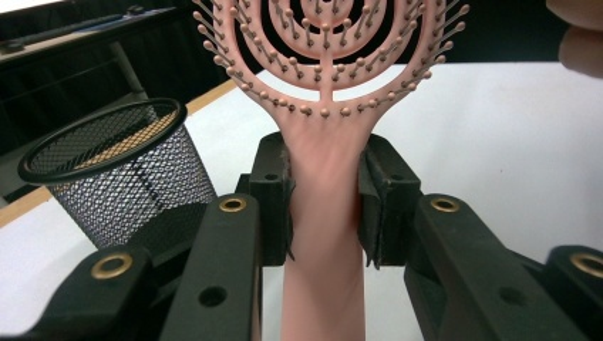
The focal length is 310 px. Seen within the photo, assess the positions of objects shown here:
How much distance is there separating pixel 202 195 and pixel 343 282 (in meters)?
0.124

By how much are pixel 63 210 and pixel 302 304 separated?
0.313 metres

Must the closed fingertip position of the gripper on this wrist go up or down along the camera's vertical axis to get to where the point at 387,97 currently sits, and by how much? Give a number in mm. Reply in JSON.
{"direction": "up", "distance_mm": 17}

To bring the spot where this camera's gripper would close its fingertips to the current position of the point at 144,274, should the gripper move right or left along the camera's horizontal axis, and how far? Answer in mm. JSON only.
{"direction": "left", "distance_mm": 35}

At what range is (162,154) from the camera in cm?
16.4

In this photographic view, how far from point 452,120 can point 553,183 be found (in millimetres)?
113

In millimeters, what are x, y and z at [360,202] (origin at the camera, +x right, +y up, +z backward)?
(19, -10, -99)

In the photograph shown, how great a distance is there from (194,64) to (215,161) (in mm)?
1968

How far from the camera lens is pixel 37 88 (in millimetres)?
1394

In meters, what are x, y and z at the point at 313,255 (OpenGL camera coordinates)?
(0.004, -0.027, -0.099)

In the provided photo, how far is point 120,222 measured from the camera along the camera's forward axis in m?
0.168

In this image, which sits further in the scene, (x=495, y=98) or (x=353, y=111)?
(x=495, y=98)

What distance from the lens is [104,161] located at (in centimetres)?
14.5

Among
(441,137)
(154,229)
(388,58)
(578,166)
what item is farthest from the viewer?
(441,137)

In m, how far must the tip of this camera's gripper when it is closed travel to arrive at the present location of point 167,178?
0.100

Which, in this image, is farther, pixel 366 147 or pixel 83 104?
pixel 83 104

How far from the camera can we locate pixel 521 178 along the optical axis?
0.734 feet

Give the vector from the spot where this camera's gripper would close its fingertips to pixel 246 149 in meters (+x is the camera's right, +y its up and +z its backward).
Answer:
(-0.064, 0.018, -0.228)

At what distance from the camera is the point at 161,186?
168mm

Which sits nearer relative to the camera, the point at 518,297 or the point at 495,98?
the point at 518,297

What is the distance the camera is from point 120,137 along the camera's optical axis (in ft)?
0.666

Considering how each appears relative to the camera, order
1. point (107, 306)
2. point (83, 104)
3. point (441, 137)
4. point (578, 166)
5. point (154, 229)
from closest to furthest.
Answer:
1. point (107, 306)
2. point (154, 229)
3. point (578, 166)
4. point (441, 137)
5. point (83, 104)

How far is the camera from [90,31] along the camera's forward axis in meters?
1.106

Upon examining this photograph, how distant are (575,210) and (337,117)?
0.193 m

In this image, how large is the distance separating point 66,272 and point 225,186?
0.136 m

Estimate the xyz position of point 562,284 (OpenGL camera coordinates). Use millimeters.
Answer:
(50, -22, -59)

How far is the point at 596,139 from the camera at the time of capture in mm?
243
